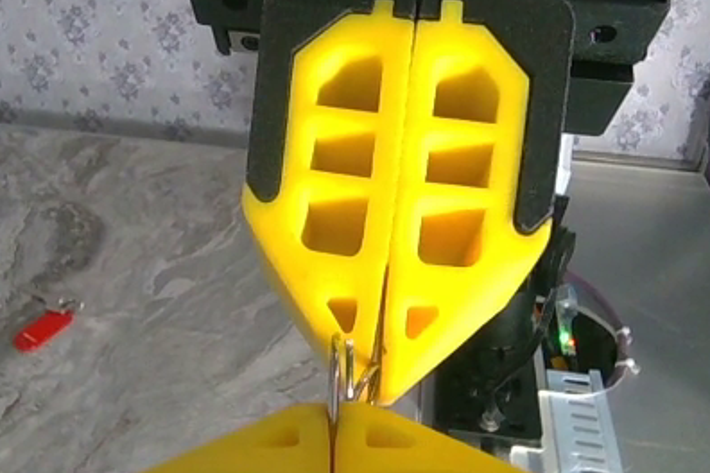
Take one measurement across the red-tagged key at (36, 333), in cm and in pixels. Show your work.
True size ≈ 4.6 cm
Edge pixels: (16, 348), (68, 310)
Apparent size = sqrt((68 - 16)^2 + (348 - 310)^2) = 64 px
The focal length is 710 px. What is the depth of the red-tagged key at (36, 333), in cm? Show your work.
Depth = focal length * true size / apparent size = 710 * 4.6 / 64 = 51.0 cm
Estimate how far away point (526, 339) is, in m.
0.50
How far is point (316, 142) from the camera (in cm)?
12.1
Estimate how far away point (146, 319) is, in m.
0.54
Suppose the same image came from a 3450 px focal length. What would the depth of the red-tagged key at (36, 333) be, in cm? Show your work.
Depth = focal length * true size / apparent size = 3450 * 4.6 / 64 = 248.0 cm
